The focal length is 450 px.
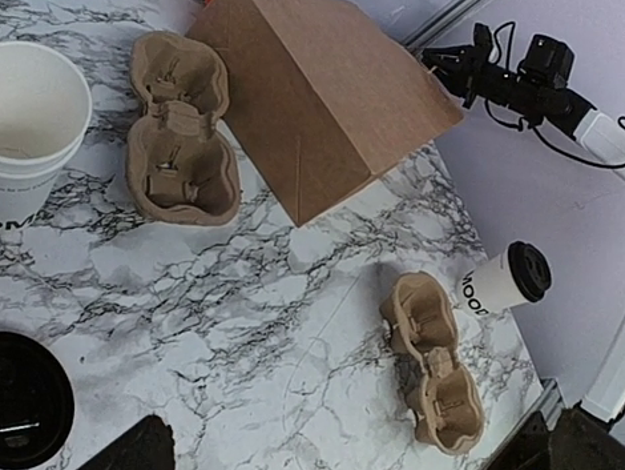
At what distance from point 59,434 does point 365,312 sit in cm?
34.2

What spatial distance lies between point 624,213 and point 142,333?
0.714 metres

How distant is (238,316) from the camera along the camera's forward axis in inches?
15.61

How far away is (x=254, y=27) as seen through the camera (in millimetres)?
417

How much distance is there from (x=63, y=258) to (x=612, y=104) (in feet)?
2.589

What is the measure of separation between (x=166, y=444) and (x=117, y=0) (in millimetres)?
517

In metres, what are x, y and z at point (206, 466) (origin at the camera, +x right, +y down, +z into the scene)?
(-0.086, 0.181, 0.316)

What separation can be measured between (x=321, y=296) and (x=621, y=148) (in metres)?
0.420

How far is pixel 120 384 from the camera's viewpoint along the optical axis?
30.5cm

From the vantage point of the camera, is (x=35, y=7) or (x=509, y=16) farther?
(x=509, y=16)

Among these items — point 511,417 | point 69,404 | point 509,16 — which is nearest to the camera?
point 69,404

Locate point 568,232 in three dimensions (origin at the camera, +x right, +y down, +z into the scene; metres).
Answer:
(0.443, 0.000, 0.693)

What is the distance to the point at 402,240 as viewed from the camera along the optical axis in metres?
0.600

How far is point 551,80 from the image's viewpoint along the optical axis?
549mm

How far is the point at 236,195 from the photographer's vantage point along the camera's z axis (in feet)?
1.277

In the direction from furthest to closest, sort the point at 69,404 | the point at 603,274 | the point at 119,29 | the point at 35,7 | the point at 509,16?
the point at 509,16
the point at 603,274
the point at 119,29
the point at 35,7
the point at 69,404

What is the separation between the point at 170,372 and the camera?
33.4 cm

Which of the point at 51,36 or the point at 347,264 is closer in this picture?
the point at 51,36

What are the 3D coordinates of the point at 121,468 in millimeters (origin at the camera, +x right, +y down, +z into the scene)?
(-39, 46, 77)

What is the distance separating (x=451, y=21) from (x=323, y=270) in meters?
0.620

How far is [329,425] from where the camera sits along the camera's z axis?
1.318ft

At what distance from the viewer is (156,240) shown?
1.231ft

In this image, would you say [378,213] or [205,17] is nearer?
[205,17]
